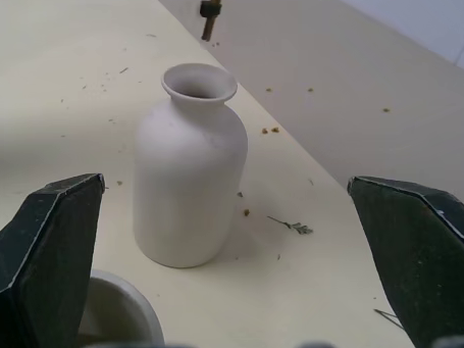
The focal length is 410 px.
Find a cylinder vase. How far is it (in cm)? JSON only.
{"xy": [118, 306], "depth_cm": 15.0}
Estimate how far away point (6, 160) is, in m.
0.361
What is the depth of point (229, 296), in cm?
28.3
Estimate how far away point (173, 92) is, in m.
0.234
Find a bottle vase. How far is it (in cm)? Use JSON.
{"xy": [188, 171], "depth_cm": 24.5}
